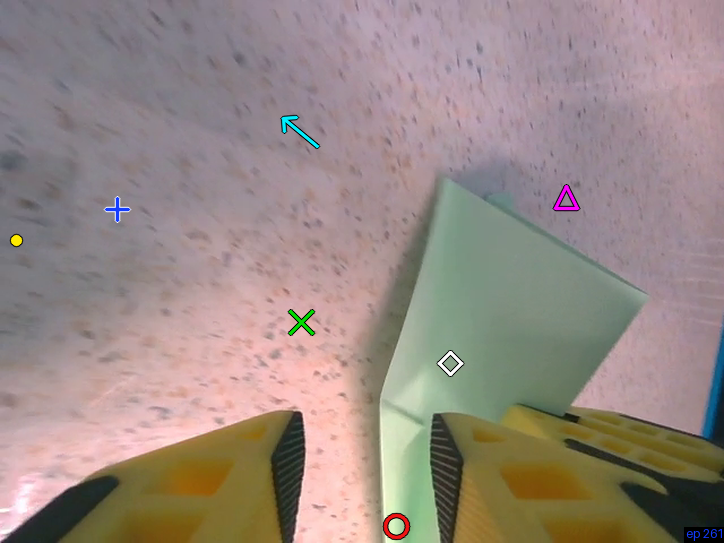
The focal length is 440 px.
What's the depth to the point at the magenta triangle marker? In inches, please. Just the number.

9.7

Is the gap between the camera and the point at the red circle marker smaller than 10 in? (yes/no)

Yes.

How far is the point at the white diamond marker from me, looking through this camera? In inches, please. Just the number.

6.9

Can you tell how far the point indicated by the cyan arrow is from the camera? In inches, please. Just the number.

5.3

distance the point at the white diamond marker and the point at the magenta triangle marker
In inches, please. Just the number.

5.3

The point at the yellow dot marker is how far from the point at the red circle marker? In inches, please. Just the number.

6.8

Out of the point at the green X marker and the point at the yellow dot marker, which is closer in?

point at the yellow dot marker

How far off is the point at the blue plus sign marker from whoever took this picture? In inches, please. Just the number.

4.4

